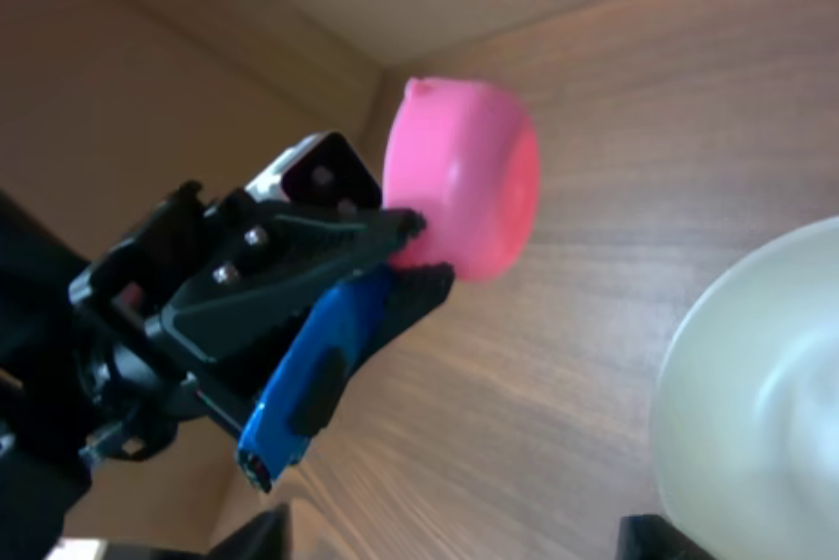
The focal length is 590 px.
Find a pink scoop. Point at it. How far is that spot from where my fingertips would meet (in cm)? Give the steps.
Where the fingertips would meet: pixel (462, 540), depth: about 9.5 cm
Pink scoop: pixel (462, 142), depth: about 18.0 cm
Forward = object depth - fingertip depth = 18.0 - 9.5 = 8.5 cm
Right of the fingertips: about 0.0 cm
Down from the fingertips: about -9.1 cm
Distance = sqrt(forward^2 + right^2 + down^2) = sqrt(8.5^2 + 0.0^2 + (-9.1)^2) = 12.5 cm
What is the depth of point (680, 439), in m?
0.279
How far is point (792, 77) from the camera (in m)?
0.387
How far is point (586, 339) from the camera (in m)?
0.454
